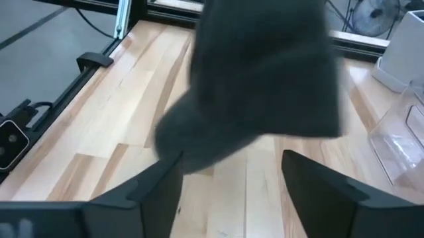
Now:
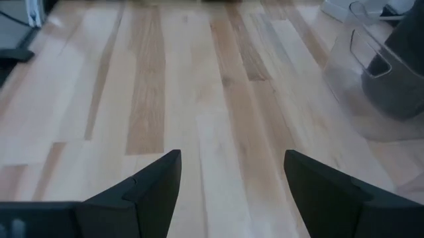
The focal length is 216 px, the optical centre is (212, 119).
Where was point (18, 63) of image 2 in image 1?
[100, 68]
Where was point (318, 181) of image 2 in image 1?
on the gripper
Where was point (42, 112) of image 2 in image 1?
[112, 114]
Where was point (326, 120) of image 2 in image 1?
[370, 184]
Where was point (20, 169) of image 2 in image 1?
[89, 159]
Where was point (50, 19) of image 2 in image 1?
[129, 34]
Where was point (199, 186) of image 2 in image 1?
[242, 218]
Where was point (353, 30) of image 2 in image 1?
[411, 106]
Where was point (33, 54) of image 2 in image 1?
[112, 62]
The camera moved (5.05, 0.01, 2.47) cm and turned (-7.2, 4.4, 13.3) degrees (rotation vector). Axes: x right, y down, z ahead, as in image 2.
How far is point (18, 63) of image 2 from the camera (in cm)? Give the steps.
Match in image 1: (100, 68)
Lens distortion: small
With the camera's turn undone = (100, 68) rotated by (7.2, -4.4, -13.3) degrees = (61, 67)
Parallax in x = 61 - 18 = 43 px
Pixels from centre = 61 - 212 = -151 px
Depth = (focal length * move right - pixels from centre * move ahead) / parallax = (216 * 5.05 - (-151) * 2.47) / 43 = (1090.8 - (-372.97)) / 43 = 1463.77 / 43 = 34.0 cm
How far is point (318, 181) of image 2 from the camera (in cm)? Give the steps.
Match in image 1: it moves with the camera, so can't triangulate
Depth ~ 7.7 cm
